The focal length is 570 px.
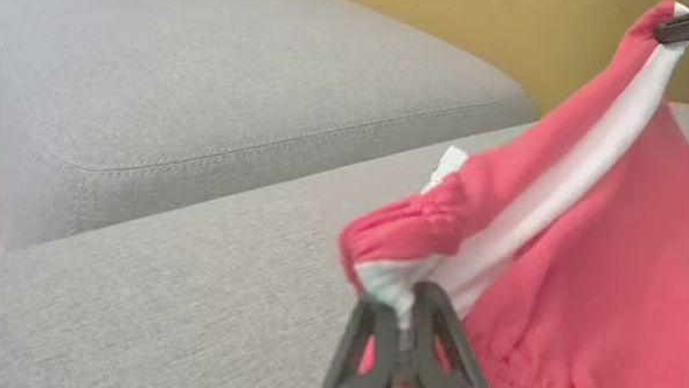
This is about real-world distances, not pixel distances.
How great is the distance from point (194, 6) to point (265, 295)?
2.027 feet

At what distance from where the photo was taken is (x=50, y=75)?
0.611 m

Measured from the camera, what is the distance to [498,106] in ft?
2.286

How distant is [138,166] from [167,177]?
0.94 inches

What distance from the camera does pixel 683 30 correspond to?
11.38 inches

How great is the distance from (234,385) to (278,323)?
0.124ft

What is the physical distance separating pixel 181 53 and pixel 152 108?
0.407ft

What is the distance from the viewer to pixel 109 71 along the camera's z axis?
595 mm

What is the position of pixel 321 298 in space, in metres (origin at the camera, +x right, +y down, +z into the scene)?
(-0.010, 0.047, 0.257)

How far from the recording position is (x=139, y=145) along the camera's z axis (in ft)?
1.633

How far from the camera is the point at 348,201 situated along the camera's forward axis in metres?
0.347

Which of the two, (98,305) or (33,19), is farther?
(33,19)

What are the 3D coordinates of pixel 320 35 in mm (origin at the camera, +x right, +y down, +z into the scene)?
(-27, -191, 724)

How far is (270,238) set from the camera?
1.004ft

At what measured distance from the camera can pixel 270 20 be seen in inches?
29.72

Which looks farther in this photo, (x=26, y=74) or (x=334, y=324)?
(x=26, y=74)

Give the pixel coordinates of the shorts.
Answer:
(659, 311)

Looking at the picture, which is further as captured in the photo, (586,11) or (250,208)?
(586,11)
